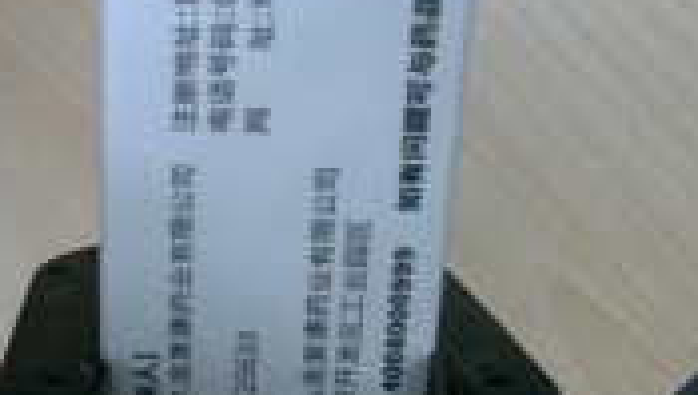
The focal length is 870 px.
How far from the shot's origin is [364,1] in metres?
0.08

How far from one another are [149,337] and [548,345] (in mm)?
240

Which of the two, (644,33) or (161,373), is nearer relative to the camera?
(161,373)

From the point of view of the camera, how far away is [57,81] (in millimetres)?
249

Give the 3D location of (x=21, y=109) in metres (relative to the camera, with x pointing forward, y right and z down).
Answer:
(0.248, -0.097, -0.027)

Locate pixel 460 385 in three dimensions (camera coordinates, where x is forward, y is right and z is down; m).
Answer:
(0.080, 0.010, 0.017)

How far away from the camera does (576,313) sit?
0.987 feet

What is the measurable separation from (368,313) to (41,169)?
196 millimetres

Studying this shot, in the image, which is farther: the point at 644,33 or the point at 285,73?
the point at 644,33

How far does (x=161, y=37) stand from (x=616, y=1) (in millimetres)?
238

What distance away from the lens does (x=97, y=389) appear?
7.5 centimetres

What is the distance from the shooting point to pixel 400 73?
0.08m

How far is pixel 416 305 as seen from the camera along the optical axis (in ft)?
0.27

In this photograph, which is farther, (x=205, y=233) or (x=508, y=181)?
(x=508, y=181)

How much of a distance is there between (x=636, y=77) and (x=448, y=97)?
0.753 feet

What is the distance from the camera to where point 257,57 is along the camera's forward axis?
7.5 cm

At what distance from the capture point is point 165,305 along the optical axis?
7.7cm

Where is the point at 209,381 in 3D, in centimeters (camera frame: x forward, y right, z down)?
(7.9, -1.3, 1.7)

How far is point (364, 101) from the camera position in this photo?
0.253 ft

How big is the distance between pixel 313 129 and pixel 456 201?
0.21m
